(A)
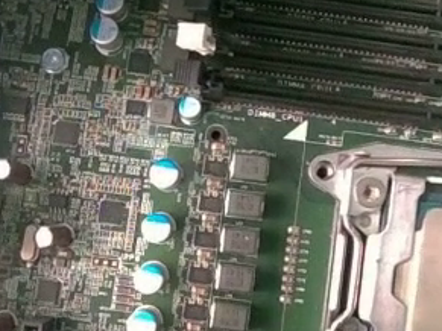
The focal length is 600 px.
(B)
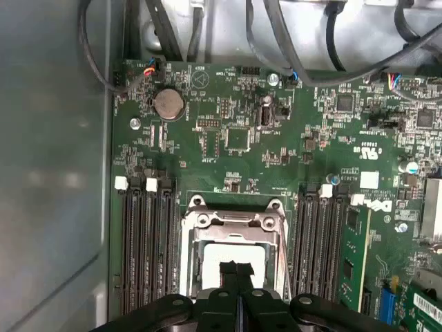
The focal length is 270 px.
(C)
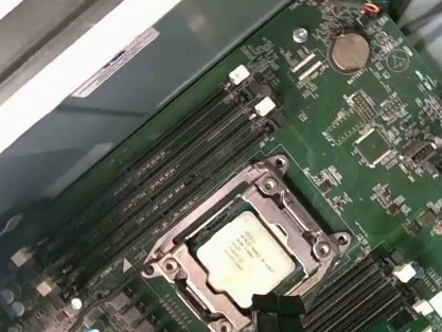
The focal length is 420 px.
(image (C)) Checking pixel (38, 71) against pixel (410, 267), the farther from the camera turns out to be pixel (410, 267).
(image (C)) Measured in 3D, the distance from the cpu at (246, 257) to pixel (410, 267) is 3.5 inches.
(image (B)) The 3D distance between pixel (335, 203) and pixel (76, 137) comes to 6.8 inches.
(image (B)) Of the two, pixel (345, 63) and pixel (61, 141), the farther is pixel (345, 63).
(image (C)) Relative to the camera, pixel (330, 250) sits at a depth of 9.1 inches.
